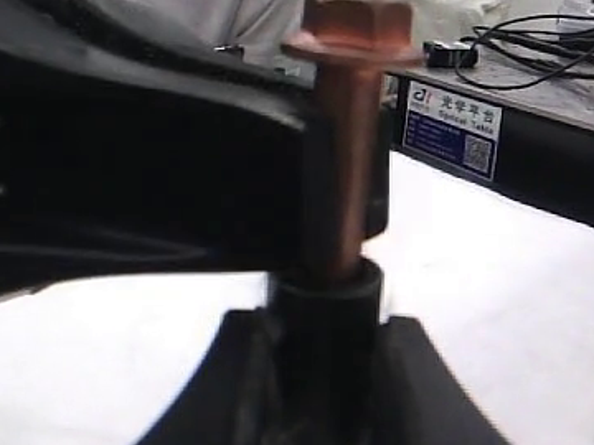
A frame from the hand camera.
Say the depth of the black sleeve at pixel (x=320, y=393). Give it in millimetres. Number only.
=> 112
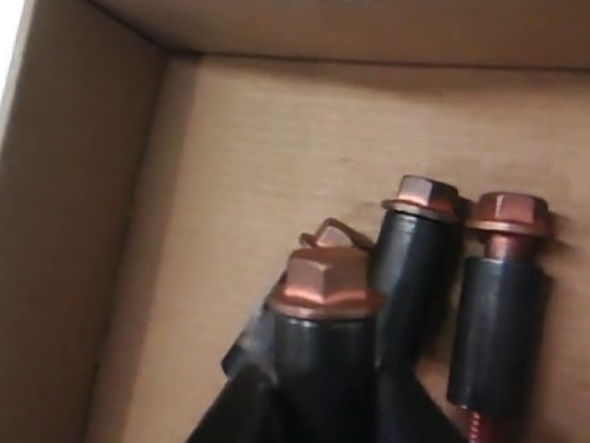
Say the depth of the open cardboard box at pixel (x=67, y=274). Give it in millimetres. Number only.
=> 174
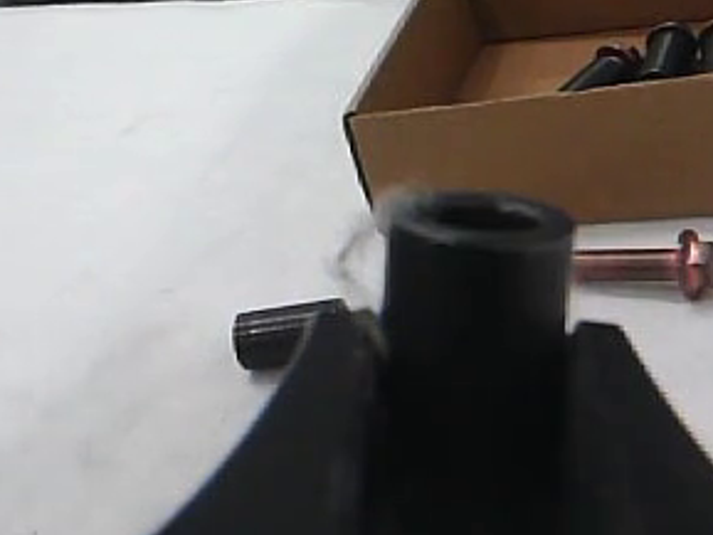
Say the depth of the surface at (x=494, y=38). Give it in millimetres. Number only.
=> 514
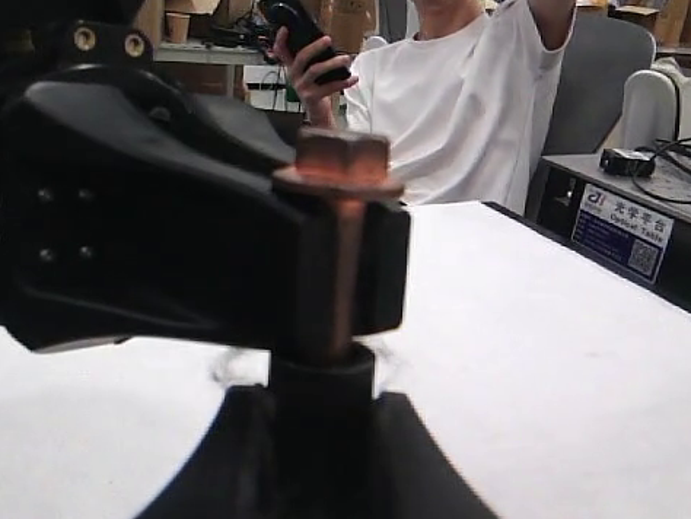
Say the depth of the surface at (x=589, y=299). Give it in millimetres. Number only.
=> 606
